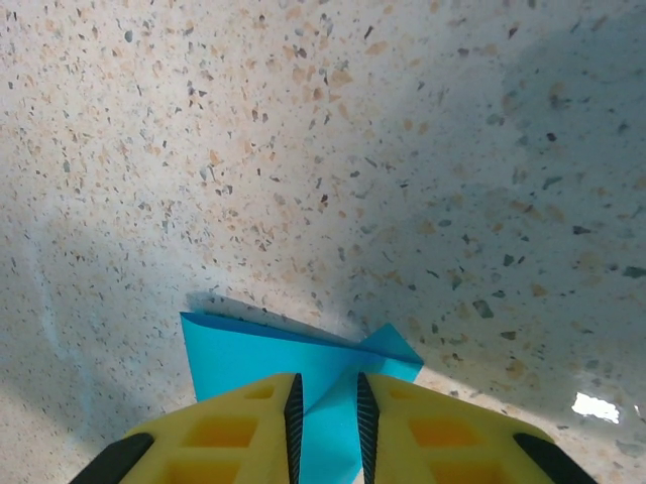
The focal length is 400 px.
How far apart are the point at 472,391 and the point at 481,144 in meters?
0.058

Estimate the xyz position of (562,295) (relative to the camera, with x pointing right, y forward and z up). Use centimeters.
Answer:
(4.8, 7.8, -1.0)

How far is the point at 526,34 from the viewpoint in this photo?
68mm

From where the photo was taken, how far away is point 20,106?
0.501 feet

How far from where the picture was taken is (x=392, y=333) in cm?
10.1

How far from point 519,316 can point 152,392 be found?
15.2 cm

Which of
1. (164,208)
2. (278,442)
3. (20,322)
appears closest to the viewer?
(278,442)

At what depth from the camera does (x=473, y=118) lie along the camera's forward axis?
77 millimetres

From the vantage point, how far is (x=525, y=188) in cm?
7.6

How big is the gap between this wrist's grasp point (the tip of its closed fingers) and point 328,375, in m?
0.021

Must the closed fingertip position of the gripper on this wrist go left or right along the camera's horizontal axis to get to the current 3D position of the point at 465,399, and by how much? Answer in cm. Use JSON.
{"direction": "right", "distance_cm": 3.3}

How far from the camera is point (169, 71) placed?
0.362 ft

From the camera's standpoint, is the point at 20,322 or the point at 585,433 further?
the point at 20,322

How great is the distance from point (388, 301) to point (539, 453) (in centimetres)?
4.7

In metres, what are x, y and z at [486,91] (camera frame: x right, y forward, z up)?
(0.031, 0.074, 0.029)

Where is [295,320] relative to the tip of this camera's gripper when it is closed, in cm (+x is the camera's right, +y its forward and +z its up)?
(-1.0, 2.3, 1.3)

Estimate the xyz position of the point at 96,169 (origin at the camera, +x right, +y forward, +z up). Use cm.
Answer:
(-8.2, 14.1, 2.7)

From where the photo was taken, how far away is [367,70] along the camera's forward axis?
8.4 cm

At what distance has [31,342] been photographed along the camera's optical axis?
21.9cm

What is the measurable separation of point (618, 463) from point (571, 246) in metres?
0.049

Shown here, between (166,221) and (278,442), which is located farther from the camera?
(166,221)

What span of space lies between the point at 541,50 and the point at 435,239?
0.132 feet

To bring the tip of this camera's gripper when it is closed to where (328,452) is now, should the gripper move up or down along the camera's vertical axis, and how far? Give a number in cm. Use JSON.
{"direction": "down", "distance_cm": 3.0}

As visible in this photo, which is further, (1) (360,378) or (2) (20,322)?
(2) (20,322)

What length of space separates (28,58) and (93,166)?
4.5 centimetres

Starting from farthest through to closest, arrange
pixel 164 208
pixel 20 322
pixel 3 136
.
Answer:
pixel 20 322 > pixel 3 136 > pixel 164 208

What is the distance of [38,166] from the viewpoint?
16.0cm
